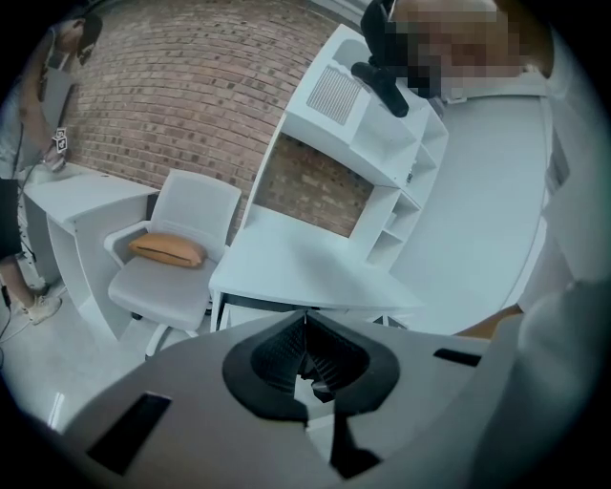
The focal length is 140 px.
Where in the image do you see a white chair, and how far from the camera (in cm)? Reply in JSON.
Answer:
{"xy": [176, 271], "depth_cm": 57.2}

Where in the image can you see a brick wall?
(172, 86)

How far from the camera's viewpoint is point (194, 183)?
0.643 metres

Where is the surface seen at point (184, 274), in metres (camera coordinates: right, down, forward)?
(-0.571, 0.153, 0.590)

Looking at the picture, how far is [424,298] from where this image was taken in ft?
2.805

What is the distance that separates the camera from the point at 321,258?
64.7cm

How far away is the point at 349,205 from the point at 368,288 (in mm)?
622

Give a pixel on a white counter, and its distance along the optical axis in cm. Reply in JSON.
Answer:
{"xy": [306, 267], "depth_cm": 51.6}

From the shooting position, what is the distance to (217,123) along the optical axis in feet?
1.888

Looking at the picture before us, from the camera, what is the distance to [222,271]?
32.4 cm

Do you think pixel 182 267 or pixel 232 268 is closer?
pixel 232 268

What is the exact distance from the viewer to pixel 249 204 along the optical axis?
54.1 centimetres

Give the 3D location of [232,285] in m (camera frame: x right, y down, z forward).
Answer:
(-0.154, 0.093, 0.300)

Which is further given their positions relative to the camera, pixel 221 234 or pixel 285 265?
pixel 221 234

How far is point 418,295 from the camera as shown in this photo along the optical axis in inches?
35.51

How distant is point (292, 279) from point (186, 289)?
517 mm

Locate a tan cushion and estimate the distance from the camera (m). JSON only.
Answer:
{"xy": [168, 251], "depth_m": 0.541}

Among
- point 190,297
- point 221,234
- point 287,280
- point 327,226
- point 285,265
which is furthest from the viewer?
point 327,226

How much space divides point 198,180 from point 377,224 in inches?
40.69

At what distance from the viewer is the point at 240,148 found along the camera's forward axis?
0.670 metres

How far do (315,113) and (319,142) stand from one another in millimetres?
181
